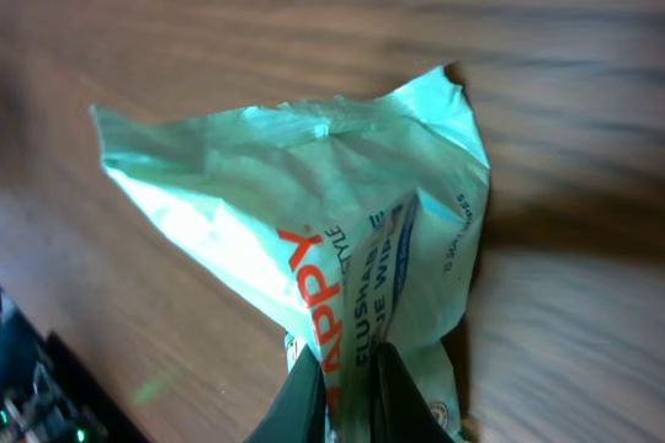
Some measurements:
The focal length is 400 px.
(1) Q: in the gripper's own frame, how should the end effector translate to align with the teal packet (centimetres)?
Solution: Translate 0.1 centimetres right and 2.8 centimetres up.
